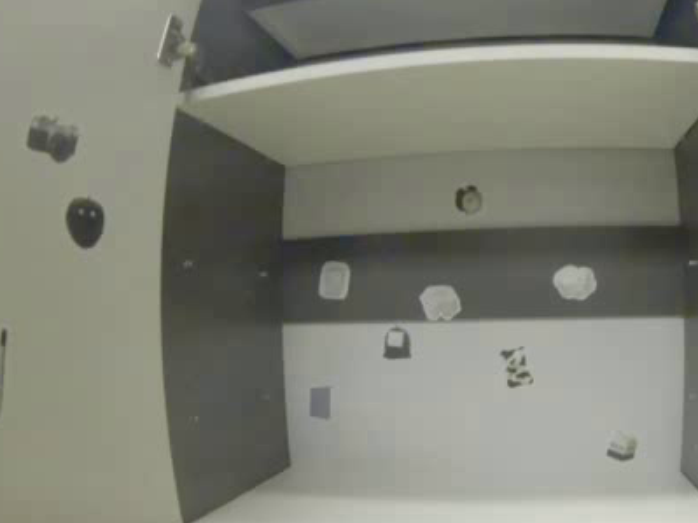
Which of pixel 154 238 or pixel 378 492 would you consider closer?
pixel 154 238

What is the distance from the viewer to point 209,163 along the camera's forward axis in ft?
1.799

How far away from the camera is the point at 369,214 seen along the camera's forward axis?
0.677m

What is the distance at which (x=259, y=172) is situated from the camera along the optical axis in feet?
2.127

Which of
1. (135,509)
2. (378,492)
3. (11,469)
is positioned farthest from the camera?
(378,492)

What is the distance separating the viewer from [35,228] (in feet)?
1.057

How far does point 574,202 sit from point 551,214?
0.104ft

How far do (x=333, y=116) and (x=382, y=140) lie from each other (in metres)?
0.089

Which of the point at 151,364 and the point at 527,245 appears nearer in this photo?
the point at 151,364

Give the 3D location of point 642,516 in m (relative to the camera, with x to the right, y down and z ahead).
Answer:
(0.274, 0.276, 0.429)

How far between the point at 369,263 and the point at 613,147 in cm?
32.8

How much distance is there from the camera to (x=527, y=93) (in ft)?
1.521

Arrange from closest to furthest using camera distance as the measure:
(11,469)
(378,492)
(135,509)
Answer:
(11,469) < (135,509) < (378,492)

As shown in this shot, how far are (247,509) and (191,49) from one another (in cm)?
50.3

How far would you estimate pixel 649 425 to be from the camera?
0.551 m

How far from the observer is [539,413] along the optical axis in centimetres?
59.3

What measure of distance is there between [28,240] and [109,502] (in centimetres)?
21.1

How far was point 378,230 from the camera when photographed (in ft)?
2.204

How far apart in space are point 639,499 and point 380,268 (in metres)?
0.421

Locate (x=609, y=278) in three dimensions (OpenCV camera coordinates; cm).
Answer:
(29.3, 1.7, 58.4)

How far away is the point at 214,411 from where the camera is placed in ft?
1.744

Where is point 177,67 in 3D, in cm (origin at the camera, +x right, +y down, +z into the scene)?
(-16.3, -20.1, 47.0)
